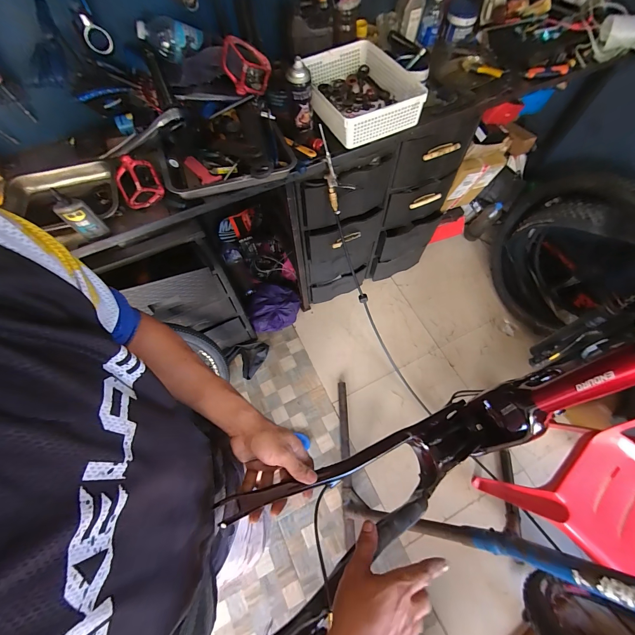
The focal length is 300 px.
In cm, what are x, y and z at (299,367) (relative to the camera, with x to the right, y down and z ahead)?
(-8.6, 23.9, 146.5)

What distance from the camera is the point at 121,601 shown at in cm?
23.1

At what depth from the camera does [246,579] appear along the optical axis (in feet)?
3.78

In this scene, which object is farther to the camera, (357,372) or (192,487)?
(357,372)

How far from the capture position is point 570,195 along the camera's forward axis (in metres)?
1.27

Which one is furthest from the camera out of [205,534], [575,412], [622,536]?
[575,412]

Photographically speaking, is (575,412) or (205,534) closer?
(205,534)

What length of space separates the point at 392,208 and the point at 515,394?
2.798ft

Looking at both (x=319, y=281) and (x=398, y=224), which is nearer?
(x=398, y=224)

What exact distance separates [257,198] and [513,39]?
103.8 centimetres

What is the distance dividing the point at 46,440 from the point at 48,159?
1.00m

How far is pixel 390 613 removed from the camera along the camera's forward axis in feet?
1.03

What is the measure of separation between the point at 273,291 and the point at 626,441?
4.554 ft

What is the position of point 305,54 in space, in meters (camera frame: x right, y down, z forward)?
(-0.032, -0.733, 0.816)

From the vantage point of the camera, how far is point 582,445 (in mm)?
926

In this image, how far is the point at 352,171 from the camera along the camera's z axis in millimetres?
865

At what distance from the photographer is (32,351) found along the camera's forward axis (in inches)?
8.05

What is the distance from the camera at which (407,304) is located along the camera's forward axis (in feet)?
5.22

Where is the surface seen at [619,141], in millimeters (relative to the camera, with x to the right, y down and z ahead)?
(1177, -687, 1119)

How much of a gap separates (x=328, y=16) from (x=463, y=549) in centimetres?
192.3

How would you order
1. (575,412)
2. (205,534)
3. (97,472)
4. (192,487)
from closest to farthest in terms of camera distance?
1. (97,472)
2. (192,487)
3. (205,534)
4. (575,412)

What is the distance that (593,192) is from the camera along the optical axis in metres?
1.18

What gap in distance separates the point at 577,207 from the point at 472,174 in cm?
43.2
